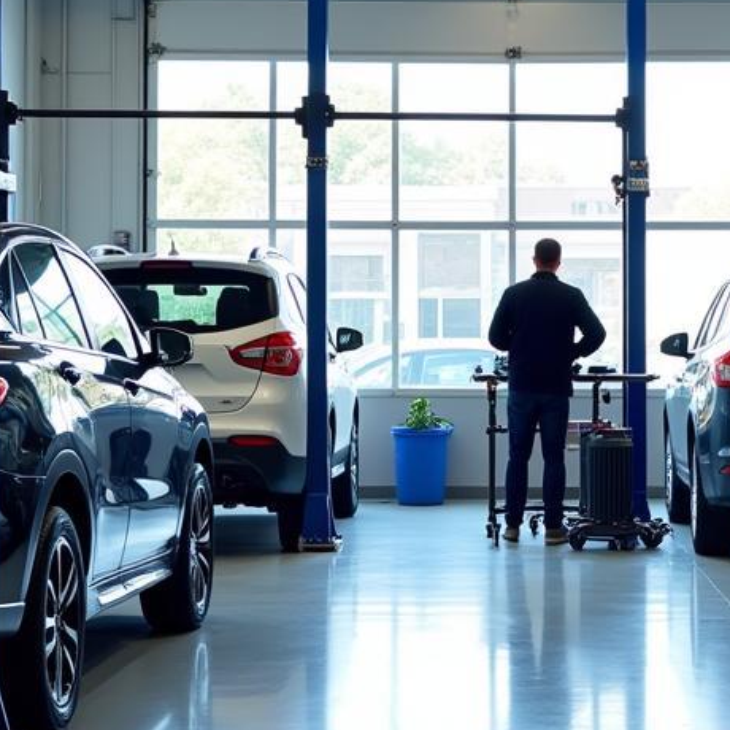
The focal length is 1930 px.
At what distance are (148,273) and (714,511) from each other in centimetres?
369

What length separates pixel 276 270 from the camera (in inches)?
471

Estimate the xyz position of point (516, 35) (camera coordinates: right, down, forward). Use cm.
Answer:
(150, -328, 1904)

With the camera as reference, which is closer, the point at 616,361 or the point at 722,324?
the point at 722,324

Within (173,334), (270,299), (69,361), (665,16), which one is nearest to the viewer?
(69,361)

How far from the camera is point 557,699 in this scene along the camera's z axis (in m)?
7.09

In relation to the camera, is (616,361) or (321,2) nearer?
(321,2)

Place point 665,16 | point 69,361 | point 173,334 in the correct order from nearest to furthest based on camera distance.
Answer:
point 69,361
point 173,334
point 665,16

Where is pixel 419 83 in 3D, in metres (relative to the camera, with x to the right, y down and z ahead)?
(0.55, -2.83, 19.28)

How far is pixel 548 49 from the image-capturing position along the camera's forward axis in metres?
19.0

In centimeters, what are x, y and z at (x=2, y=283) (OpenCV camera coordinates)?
(-121, -28, 658)

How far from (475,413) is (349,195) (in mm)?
2763

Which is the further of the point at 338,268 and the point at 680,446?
the point at 338,268

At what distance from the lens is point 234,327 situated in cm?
1161

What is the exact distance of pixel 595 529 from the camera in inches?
483

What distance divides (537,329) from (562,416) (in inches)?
23.6

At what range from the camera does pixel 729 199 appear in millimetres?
19193

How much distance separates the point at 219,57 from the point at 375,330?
10.3ft

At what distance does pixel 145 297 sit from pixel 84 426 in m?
5.16

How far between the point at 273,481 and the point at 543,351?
1970mm

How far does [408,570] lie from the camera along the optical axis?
11.2 meters

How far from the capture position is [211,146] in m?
19.3

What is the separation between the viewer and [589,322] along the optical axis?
1229 centimetres
